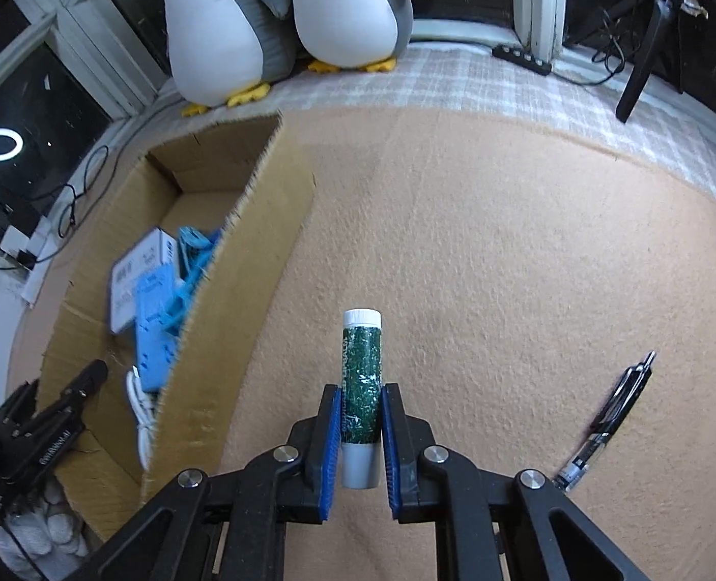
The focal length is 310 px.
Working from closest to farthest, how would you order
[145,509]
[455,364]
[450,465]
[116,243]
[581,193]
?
[145,509] → [450,465] → [455,364] → [581,193] → [116,243]

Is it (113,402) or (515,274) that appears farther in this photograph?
(113,402)

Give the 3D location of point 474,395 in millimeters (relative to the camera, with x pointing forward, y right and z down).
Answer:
(140, 57, 51)

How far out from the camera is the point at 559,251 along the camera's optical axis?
0.516 feet

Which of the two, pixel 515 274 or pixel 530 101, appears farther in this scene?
pixel 530 101

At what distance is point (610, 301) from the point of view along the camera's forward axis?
138 millimetres

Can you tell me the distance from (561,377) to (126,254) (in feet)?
1.016

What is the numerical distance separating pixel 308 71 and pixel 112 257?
0.305 metres

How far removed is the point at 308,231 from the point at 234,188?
0.087 meters

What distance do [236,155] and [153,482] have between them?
210mm

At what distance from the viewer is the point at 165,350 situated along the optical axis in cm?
15.6

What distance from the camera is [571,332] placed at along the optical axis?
138 millimetres

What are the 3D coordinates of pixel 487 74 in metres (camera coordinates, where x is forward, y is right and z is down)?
(0.245, 0.130, -0.223)

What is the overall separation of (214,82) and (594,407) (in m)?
0.466

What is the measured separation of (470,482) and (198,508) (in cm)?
6.4

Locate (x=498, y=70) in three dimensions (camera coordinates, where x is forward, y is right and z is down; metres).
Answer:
(0.246, 0.145, -0.235)

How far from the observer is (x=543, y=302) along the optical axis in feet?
0.488

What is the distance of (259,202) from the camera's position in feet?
0.480

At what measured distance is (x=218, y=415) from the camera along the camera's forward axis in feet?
0.473

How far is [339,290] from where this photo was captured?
0.590ft

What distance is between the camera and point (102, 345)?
20.4 centimetres

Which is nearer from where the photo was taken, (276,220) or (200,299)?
(200,299)

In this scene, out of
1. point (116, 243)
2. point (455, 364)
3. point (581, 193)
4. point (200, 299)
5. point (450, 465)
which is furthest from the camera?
point (116, 243)
